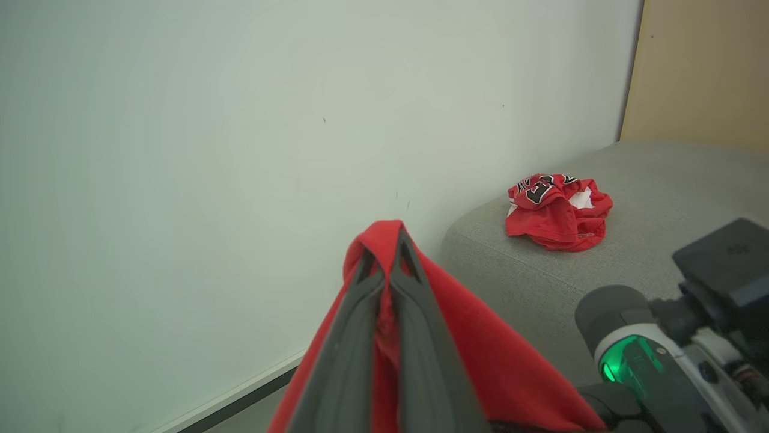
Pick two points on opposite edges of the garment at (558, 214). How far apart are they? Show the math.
True size ≈ 13.8 cm
Opposite edges: (555, 249), (562, 174)
Size in pixels = sqrt((562 - 555)^2 + (249 - 174)^2) = 75 px
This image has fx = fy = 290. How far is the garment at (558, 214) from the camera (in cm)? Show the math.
Depth = focal length * true size / size in pixels = 290 * 13.8 / 75 = 53.4 cm
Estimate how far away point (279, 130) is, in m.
0.531
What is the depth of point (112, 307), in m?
0.459
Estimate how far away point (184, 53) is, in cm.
41.9
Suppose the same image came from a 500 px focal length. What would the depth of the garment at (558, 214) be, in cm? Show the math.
Depth = focal length * true size / size in pixels = 500 * 13.8 / 75 = 92.0 cm
